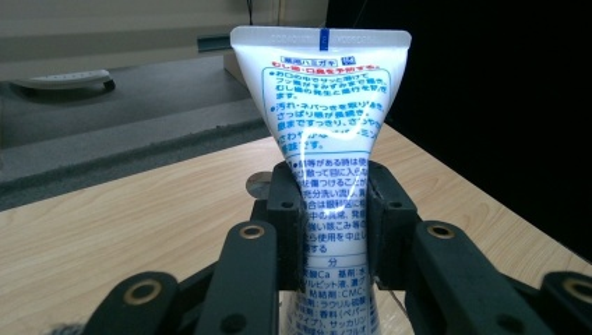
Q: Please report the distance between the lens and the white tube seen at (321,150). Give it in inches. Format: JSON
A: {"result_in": 3.6}
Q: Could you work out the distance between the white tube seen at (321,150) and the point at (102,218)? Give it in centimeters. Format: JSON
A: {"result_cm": 29.3}
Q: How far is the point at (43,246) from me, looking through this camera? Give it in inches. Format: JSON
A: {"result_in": 10.6}
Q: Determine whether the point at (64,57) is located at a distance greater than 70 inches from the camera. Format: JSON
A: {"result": false}
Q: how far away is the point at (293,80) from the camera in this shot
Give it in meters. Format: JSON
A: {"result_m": 0.095}
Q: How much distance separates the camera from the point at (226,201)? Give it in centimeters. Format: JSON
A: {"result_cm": 33.4}
